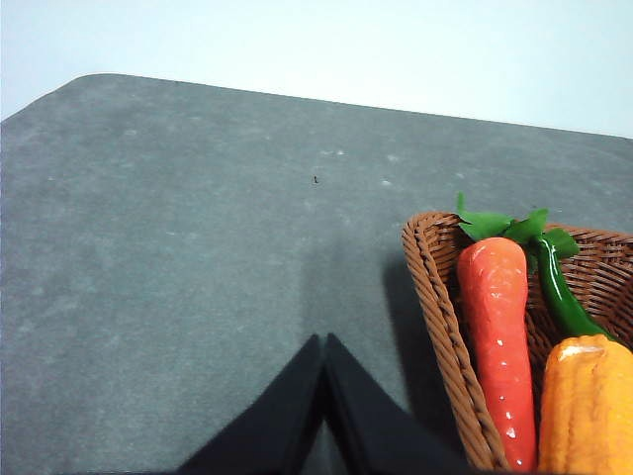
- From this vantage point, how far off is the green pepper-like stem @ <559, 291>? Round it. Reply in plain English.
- From the viewpoint of this photo, the green pepper-like stem @ <559, 291> is 29 cm away.
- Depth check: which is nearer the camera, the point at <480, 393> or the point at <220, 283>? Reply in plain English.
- Checking the point at <480, 393> against the point at <220, 283>, the one with less depth is the point at <480, 393>.
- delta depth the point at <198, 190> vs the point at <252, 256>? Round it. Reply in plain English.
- Behind the point at <252, 256>, at a greater camera distance, sits the point at <198, 190>, by 8 cm.
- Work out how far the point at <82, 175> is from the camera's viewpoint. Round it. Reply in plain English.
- From the look of it, the point at <82, 175> is 42 cm from the camera.
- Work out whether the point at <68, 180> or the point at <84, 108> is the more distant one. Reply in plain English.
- Comparing the point at <84, 108> and the point at <68, 180>, the more distant object is the point at <84, 108>.
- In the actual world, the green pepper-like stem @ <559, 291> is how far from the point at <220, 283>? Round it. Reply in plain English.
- Between the green pepper-like stem @ <559, 291> and the point at <220, 283>, the distance is 23 cm.
